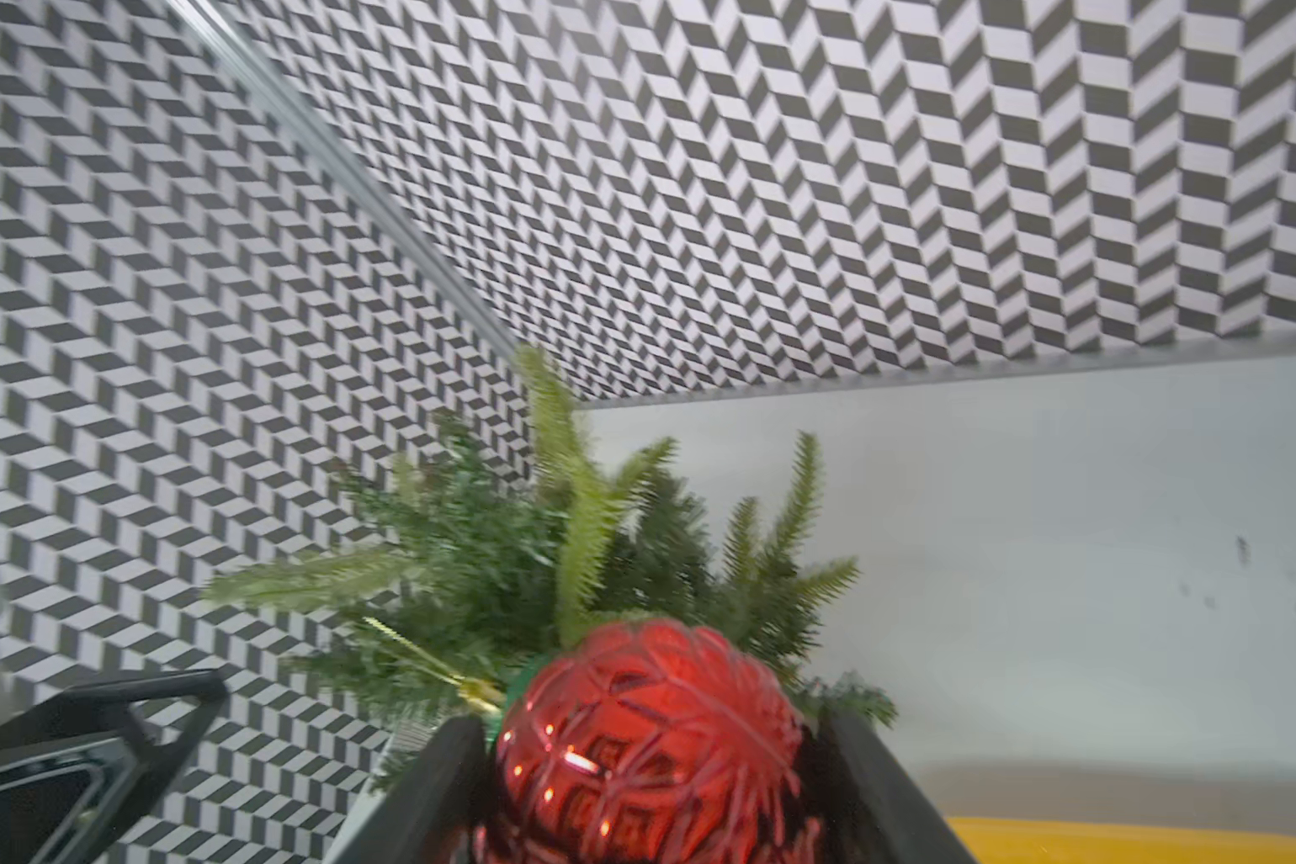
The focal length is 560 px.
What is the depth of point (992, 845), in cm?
34.4
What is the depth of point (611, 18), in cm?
45.3
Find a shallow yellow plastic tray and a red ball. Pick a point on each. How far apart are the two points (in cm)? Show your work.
Shallow yellow plastic tray: pixel (1054, 862), depth ≈ 32.8 cm
Red ball: pixel (645, 810), depth ≈ 6.8 cm
Gap across the image ≈ 32.7 cm
Depth gap = 32.8 - 6.8 = 26.0 cm
Total distance = √(gap across the image² + depth gap²) = √(32.7² + 26.0²) = 41.8 cm
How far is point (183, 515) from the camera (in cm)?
64.1
